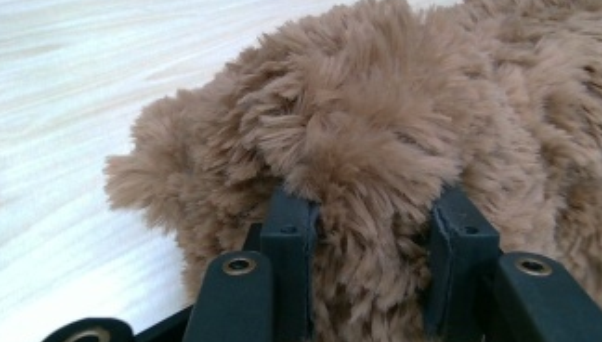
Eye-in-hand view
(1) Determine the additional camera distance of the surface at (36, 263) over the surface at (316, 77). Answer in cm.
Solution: 8.8 centimeters
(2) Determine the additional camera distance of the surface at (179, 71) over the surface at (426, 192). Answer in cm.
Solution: 18.4 centimeters
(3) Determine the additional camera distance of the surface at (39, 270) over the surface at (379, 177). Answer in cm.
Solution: 9.6 centimeters
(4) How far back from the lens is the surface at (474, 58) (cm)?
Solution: 11.3 centimeters
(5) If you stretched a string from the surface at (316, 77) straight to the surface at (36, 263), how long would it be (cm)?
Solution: 16.3 centimeters
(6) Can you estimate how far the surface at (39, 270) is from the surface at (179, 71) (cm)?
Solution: 14.4 centimeters
